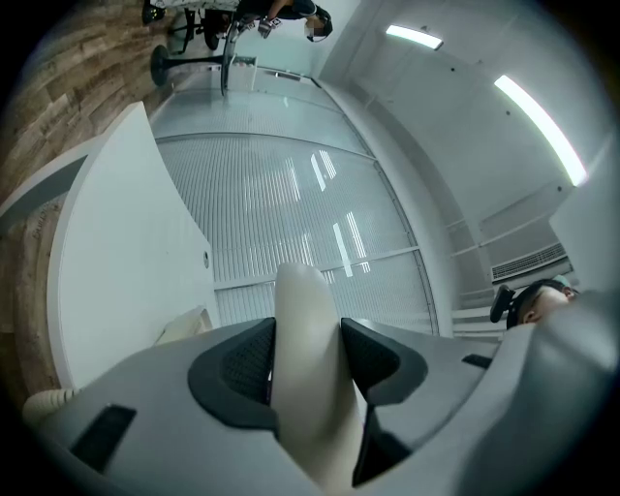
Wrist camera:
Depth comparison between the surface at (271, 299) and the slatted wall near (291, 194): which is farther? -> slatted wall near (291, 194)
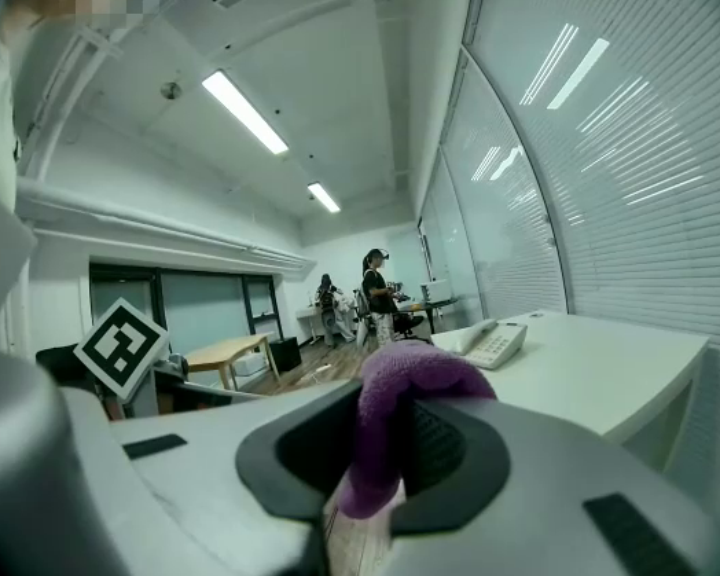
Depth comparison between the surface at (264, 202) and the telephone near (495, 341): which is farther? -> surface at (264, 202)
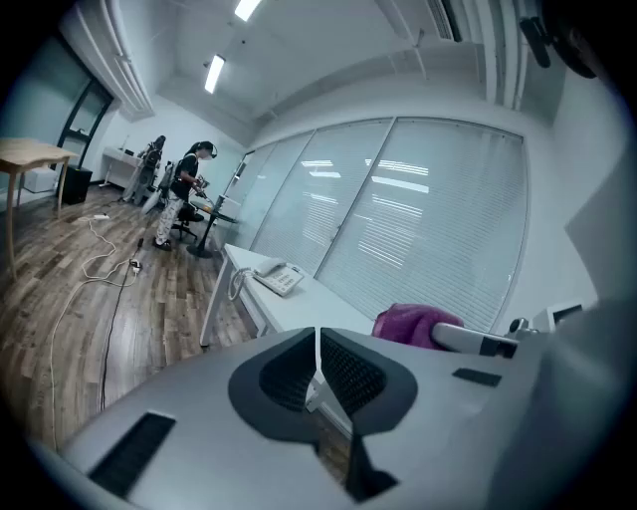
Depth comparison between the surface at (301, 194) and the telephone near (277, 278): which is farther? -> surface at (301, 194)
